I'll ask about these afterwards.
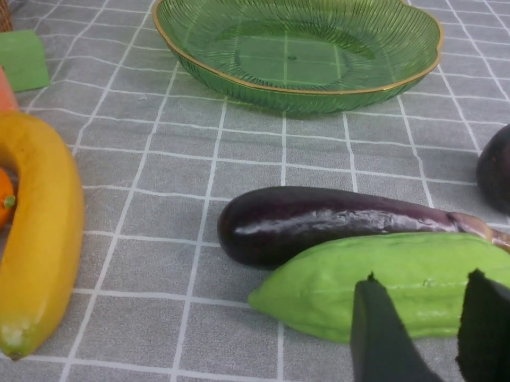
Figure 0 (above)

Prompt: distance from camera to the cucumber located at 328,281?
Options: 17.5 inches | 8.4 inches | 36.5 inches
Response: 8.4 inches

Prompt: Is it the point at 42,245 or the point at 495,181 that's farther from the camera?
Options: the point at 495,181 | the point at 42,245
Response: the point at 495,181

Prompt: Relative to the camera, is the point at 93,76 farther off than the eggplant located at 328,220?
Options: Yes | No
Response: Yes

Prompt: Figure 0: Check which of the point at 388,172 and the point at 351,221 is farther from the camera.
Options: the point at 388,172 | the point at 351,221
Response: the point at 388,172

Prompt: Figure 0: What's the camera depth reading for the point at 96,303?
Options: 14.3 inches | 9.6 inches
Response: 9.6 inches

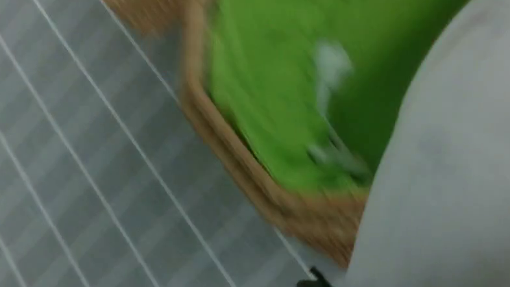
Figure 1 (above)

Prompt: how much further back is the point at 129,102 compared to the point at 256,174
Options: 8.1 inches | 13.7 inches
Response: 8.1 inches

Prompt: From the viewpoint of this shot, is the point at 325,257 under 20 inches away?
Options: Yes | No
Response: Yes

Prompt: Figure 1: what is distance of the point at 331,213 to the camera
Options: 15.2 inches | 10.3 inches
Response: 10.3 inches

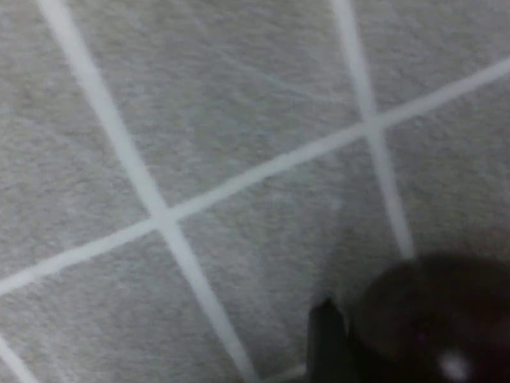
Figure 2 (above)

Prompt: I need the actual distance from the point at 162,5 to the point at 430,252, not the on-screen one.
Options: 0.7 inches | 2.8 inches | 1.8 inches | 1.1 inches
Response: 2.8 inches

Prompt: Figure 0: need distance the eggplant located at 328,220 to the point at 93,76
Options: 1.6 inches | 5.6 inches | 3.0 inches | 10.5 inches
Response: 10.5 inches

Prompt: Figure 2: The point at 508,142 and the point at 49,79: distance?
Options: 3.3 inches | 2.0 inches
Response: 3.3 inches

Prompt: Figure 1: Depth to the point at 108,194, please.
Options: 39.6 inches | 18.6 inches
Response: 18.6 inches

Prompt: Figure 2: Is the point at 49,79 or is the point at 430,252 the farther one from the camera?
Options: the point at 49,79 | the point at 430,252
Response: the point at 430,252

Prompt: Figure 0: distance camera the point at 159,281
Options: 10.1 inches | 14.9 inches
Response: 10.1 inches

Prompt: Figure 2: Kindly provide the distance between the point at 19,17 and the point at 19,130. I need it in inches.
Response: 0.7 inches

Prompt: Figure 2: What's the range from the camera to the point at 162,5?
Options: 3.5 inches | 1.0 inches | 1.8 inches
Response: 3.5 inches

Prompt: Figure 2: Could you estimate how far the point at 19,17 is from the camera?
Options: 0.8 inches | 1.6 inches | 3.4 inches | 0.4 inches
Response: 3.4 inches

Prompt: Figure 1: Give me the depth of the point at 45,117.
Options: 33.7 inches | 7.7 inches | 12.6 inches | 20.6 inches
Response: 20.6 inches

